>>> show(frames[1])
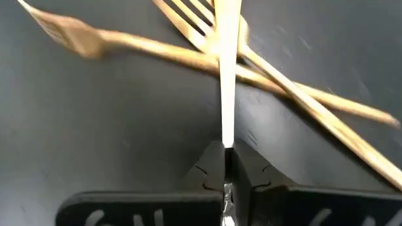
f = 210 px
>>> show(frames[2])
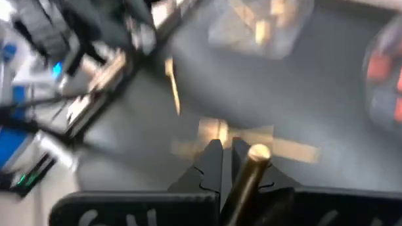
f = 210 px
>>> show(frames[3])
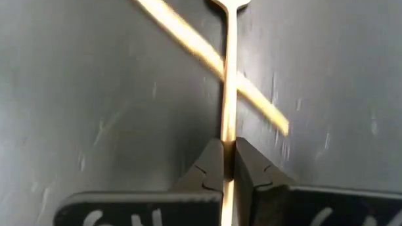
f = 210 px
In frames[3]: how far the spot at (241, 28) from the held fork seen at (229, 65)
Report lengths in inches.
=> approximately 0.9 inches
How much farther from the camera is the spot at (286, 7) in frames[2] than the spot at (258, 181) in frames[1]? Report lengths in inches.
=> 16.0 inches
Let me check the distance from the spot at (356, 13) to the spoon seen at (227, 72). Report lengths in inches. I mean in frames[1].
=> approximately 3.1 inches
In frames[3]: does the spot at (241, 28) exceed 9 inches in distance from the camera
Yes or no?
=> no
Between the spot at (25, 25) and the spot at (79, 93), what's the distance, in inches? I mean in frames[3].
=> approximately 1.9 inches
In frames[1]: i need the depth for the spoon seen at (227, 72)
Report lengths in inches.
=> approximately 4.5 inches
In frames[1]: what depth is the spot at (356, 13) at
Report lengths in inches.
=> approximately 4.6 inches
